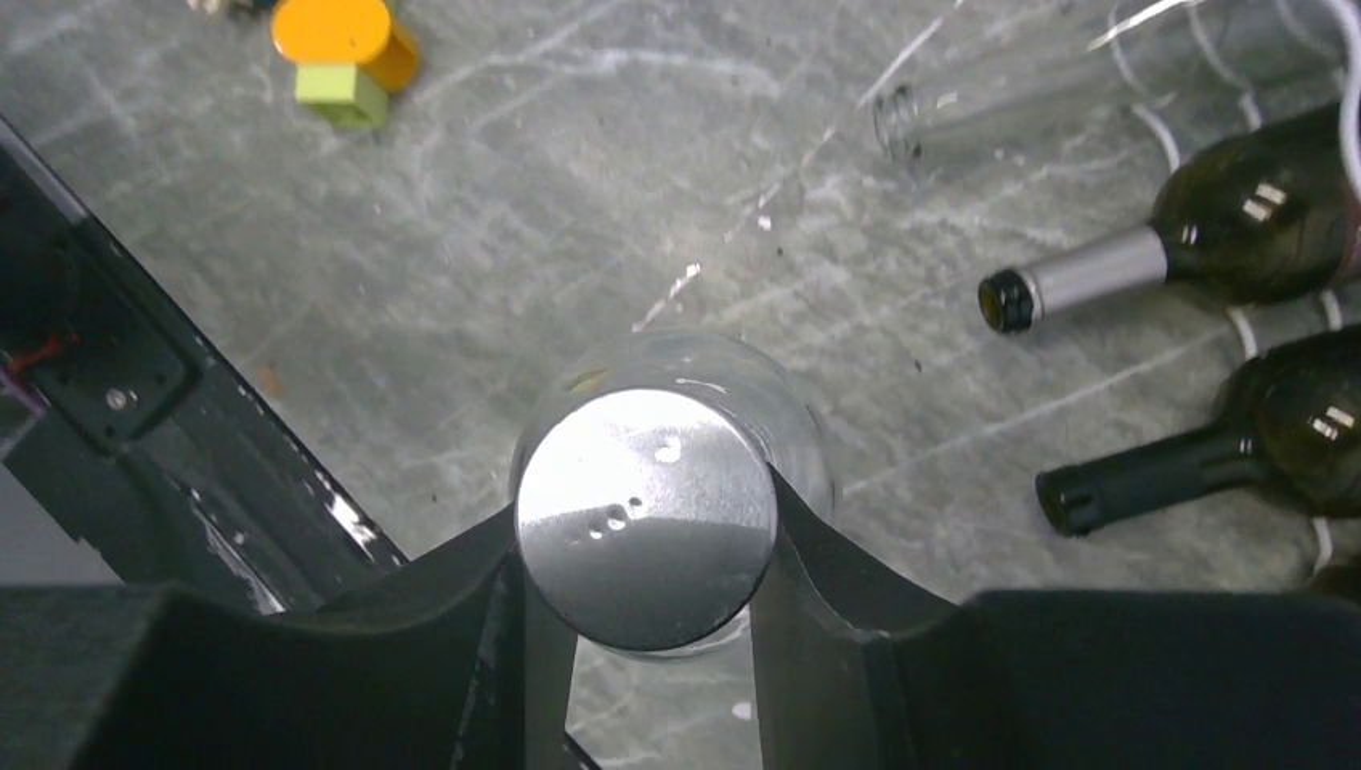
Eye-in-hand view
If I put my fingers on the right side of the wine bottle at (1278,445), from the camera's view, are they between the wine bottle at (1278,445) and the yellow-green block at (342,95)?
no
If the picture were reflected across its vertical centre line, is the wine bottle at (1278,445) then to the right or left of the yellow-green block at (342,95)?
left
